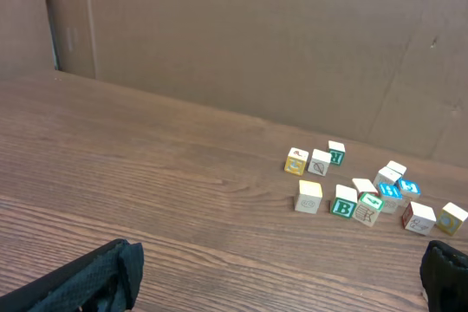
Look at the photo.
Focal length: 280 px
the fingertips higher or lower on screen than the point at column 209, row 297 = higher
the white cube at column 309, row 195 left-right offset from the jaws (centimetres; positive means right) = 5.0
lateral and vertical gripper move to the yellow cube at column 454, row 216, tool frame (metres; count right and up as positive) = [0.259, -0.177]
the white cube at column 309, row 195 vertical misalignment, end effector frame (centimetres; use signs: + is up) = -13.5
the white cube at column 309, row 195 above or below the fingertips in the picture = above
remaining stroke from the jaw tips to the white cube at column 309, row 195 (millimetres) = 238
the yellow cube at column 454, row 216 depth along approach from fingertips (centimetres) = 24.8
